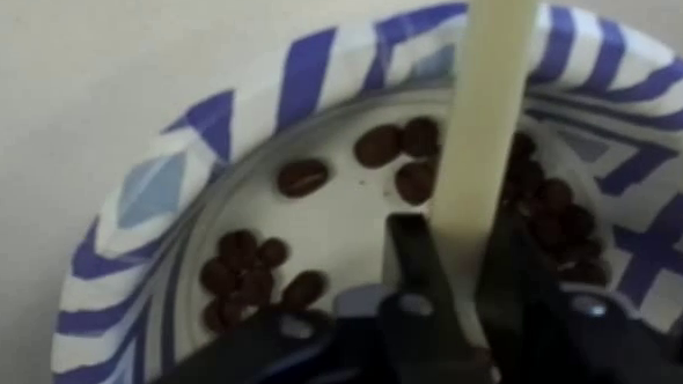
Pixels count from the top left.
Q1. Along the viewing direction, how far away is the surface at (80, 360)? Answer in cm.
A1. 15.2 centimeters.

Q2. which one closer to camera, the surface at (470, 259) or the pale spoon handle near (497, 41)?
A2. The pale spoon handle near (497, 41).

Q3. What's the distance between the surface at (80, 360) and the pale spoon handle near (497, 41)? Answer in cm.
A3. 9.2 centimeters.

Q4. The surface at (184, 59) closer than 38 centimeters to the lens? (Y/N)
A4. Y.

